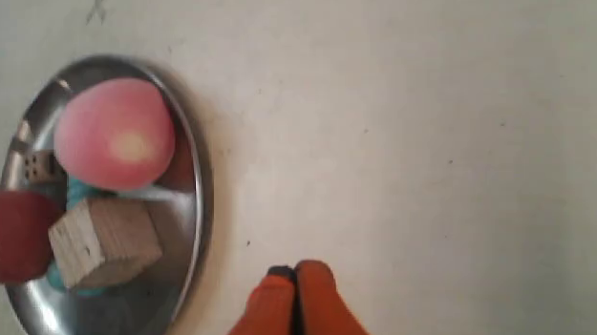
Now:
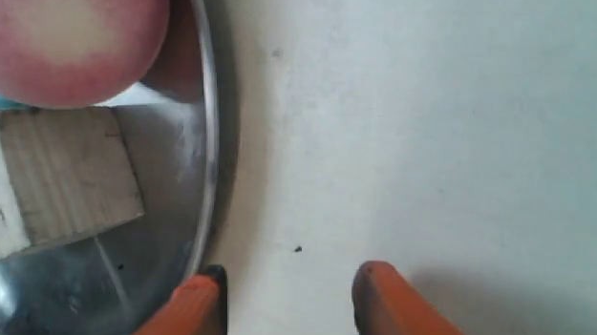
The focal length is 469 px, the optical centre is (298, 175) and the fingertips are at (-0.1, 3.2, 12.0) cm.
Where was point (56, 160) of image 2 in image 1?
[116, 222]
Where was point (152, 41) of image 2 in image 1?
[167, 154]
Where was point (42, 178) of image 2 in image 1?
[109, 230]
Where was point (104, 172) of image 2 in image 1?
[140, 229]
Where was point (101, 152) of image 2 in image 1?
[138, 219]
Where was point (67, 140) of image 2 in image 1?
[121, 213]
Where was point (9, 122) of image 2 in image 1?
[93, 203]
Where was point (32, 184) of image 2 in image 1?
[105, 232]
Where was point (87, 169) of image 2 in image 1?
[131, 227]
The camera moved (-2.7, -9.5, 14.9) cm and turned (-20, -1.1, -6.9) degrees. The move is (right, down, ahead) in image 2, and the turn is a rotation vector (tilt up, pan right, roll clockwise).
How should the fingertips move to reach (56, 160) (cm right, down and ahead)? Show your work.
Same point in image 1: (116, 222)
Lens distortion: small
With the camera's turn undone = (116, 222) rotated by (20, 1.1, 6.9) degrees = (126, 34)
Shift in y = 34 - 160 = -126 px
Pixels from centre = 34 - 175 = -141 px
Depth = (focal length · move down - pixels from centre · move ahead) / shift = (469 · (-9.5) - (-141) · 14.9) / (-126) = (-4455.5 - (-2100.9)) / (-126) = -2354.6 / (-126) = 18.7 cm
Right of the camera = (x - centre x) · depth / focal length = (56 - 298) · 18.7 / 469 = -9.6 cm
Down from the camera = (y - centre y) · depth / focal length = (160 - 175) · 18.7 / 469 = -0.6 cm
Offset = (right, down, depth) - fingertips = (-9.6, -0.6, 18.7) - (-0.1, 3.2, 12.0) = (-9.5, -3.8, 6.7) cm
Would the fingertips close on that exact spot? no
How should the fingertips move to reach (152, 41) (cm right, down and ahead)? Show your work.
Same point in image 1: (167, 154)
Lens distortion: small
With the camera's turn undone = (167, 154) rotated by (20, 1.1, 6.9) degrees = (180, -36)
Shift in y = -36 - 41 = -77 px
Pixels from centre = -36 - 175 = -211 px
Depth = (focal length · move down - pixels from centre · move ahead) / shift = (469 · (-9.5) - (-211) · 14.9) / (-77) = (-4455.5 - (-3143.9)) / (-77) = -1311.6 / (-77) = 17.0 cm
Right of the camera = (x - centre x) · depth / focal length = (152 - 298) · 17.0 / 469 = -5.3 cm
Down from the camera = (y - centre y) · depth / focal length = (41 - 175) · 17.0 / 469 = -4.9 cm
Offset = (right, down, depth) - fingertips = (-5.3, -4.9, 17.0) - (-0.1, 3.2, 12.0) = (-5.2, -8.1, 5.0) cm
Would the fingertips close on that exact spot? no
